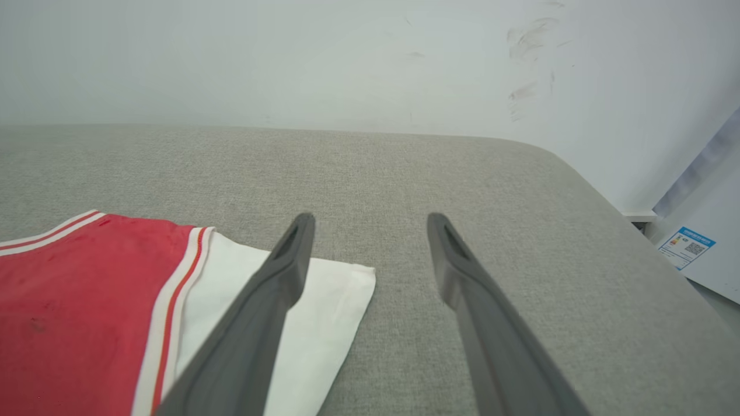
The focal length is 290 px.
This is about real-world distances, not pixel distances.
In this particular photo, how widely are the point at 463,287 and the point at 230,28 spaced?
1.734 feet

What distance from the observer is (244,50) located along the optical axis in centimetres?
45.5

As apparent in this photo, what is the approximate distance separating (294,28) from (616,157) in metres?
0.716

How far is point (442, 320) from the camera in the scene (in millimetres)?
180

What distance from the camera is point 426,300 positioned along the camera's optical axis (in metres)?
0.190

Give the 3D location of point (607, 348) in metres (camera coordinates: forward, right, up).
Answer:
(0.179, 0.154, -0.091)

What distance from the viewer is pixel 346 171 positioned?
29.8 cm

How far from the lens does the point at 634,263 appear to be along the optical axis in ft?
0.797

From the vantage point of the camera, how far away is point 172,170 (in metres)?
0.275

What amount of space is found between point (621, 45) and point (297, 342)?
0.676m

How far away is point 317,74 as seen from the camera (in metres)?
0.486

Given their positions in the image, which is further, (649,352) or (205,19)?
(205,19)

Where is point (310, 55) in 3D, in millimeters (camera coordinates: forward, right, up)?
(466, -98, 254)

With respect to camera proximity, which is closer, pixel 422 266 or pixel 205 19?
pixel 422 266

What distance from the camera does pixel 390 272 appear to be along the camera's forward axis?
0.204 meters

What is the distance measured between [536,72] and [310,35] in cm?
39.6

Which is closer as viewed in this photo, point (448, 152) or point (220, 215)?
point (220, 215)

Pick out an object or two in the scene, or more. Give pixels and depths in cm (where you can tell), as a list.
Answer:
- pale wall (345, 56): 47.0 cm
- blue label (688, 247)
- garment (72, 301): 16.2 cm
